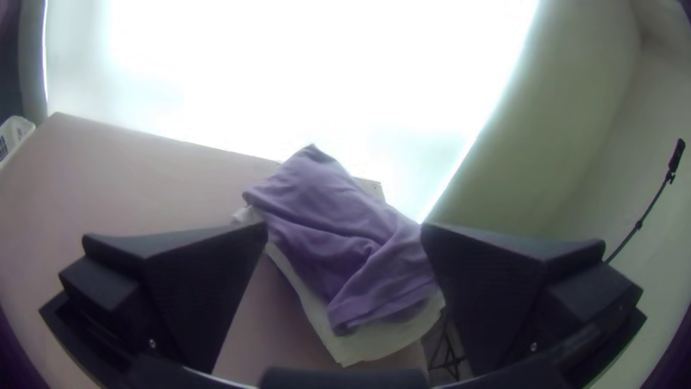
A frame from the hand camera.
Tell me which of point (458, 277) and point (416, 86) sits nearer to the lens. point (458, 277)
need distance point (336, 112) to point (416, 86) about 24 centimetres
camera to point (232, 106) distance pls about 64 centimetres
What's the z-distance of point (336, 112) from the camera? about 68 centimetres
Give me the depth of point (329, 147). about 74 centimetres
